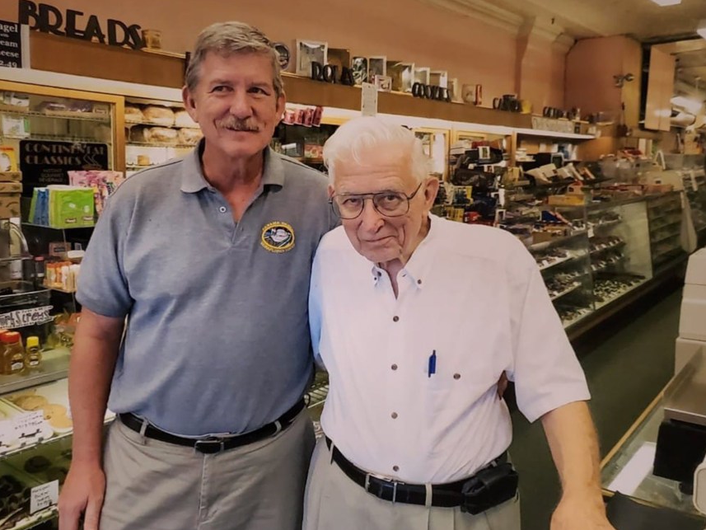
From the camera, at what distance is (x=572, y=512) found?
1301 mm

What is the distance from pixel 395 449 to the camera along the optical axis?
152cm

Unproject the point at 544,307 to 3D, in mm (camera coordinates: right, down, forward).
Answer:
(459, 103, 1528)

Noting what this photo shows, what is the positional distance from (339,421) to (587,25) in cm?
1136

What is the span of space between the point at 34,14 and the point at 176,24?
1647 mm

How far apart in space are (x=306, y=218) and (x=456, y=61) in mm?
8046

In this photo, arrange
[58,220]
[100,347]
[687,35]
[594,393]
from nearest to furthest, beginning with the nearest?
1. [100,347]
2. [58,220]
3. [594,393]
4. [687,35]

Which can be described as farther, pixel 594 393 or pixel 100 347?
pixel 594 393

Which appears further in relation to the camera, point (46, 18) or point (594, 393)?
point (594, 393)

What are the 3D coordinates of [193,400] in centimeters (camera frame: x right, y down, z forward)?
(-44, 37, 171)

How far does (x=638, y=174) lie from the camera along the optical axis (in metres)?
10.7

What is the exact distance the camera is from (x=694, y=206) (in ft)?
37.1

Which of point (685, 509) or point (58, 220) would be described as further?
point (58, 220)

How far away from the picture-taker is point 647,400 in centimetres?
524

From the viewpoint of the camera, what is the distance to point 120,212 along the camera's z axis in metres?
1.75

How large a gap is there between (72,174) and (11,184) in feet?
1.78

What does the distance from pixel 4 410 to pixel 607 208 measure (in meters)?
6.88

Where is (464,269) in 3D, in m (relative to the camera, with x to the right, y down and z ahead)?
(0.27, 0.01, 1.56)

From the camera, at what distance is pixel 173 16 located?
5385 mm

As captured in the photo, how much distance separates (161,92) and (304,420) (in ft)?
11.5

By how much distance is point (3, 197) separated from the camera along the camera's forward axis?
104 inches

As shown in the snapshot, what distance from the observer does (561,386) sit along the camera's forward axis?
1.46 meters

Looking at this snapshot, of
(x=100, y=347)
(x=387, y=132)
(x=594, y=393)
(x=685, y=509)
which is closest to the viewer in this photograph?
(x=387, y=132)
